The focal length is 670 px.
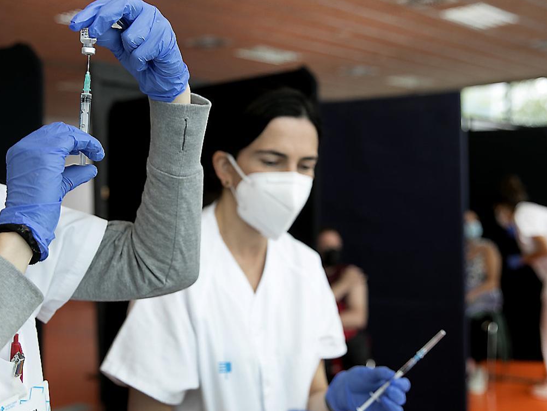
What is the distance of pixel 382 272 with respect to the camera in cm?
360

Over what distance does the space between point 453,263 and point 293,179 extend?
203 cm

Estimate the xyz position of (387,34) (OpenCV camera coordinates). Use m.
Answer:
(0.86, -1.29, 5.13)

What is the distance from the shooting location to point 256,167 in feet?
5.26

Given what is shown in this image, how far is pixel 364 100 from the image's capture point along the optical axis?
3.53 metres

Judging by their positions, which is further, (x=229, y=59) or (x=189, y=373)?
(x=229, y=59)

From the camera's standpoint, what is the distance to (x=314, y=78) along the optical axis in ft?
6.62

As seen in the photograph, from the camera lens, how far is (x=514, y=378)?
5016 mm

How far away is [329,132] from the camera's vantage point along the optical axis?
12.1 ft

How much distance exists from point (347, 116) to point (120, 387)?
2.04 meters

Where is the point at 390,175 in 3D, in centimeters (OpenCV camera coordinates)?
(60, -15, 352)

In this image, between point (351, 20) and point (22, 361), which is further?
point (351, 20)

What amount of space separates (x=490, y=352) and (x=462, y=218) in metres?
2.34

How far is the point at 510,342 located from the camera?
232 inches

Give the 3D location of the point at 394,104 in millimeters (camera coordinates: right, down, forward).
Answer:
(613, -511, 3456)

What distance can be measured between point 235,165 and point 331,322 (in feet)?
1.47

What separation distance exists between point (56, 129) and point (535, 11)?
2846mm

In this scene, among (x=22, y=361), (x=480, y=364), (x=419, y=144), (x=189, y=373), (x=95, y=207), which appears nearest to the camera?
(x=22, y=361)

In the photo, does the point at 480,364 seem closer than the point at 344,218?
No

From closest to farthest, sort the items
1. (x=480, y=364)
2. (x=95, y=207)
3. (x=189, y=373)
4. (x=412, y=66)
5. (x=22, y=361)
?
(x=22, y=361) → (x=189, y=373) → (x=95, y=207) → (x=480, y=364) → (x=412, y=66)

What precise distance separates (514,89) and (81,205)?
112 inches

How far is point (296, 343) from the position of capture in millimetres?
1578

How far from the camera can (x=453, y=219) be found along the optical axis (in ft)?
11.1
